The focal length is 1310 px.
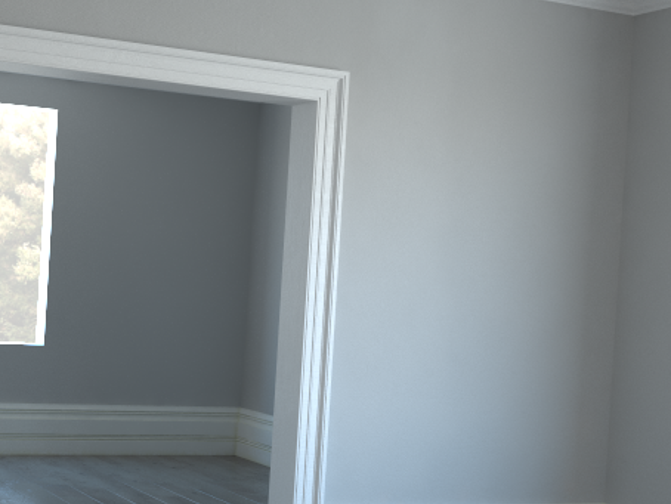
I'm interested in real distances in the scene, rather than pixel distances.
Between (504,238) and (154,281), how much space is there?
4045 mm

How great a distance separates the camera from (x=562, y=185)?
243 inches

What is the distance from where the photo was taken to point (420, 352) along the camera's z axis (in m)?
5.80

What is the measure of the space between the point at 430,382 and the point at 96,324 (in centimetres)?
403

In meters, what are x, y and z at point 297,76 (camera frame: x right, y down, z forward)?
(-0.16, -0.73, 5.47)

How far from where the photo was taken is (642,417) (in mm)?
6127

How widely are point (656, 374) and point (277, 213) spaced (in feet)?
13.1

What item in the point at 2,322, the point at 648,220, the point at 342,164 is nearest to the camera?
the point at 342,164

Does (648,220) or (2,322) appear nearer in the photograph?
(648,220)

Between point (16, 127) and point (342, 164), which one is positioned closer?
point (342, 164)

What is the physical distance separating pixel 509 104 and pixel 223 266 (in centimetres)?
413

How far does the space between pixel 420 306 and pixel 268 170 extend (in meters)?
4.06

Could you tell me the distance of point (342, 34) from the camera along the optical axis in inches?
221

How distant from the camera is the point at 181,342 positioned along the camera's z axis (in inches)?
377

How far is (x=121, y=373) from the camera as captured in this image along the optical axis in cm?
936

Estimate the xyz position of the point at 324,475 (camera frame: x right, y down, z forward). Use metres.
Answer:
(-0.05, 0.94, 5.52)

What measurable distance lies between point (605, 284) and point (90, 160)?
4.27 meters

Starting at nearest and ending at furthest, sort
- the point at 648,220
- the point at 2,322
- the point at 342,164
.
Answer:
the point at 342,164
the point at 648,220
the point at 2,322

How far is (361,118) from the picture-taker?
5.65 m

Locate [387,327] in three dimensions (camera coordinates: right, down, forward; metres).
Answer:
(0.22, 0.33, 5.72)

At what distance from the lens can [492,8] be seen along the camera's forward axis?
5980mm

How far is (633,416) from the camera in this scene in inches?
243
